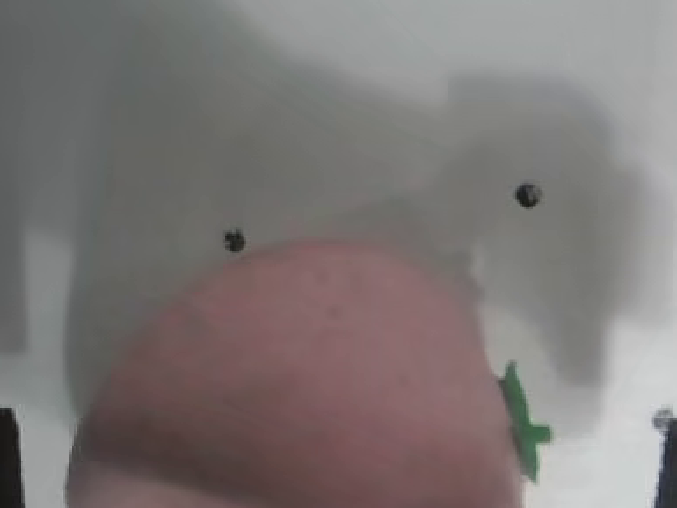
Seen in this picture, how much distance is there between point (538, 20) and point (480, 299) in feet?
0.149

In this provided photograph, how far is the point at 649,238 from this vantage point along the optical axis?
14.6 centimetres

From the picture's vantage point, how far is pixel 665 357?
14.9 cm

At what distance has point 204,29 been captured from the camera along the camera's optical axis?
0.465 feet

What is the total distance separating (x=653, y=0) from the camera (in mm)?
140

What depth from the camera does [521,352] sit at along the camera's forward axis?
0.150 metres

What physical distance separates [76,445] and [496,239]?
0.237 feet

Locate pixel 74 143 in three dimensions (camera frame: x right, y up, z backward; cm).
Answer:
(-4.2, 1.8, -14.5)

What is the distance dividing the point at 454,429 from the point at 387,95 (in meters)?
0.054

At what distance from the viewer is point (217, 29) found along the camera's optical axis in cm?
14.2

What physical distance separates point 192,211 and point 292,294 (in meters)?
0.033

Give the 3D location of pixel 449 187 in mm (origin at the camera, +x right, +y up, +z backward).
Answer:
(18, 11, -145)

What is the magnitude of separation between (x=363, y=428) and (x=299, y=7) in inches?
2.62

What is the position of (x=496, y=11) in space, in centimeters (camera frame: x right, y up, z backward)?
(2.5, 3.8, -14.1)

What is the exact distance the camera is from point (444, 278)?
0.485ft

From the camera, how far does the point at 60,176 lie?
146 millimetres

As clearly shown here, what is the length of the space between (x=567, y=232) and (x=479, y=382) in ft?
0.112

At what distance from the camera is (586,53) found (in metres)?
0.142
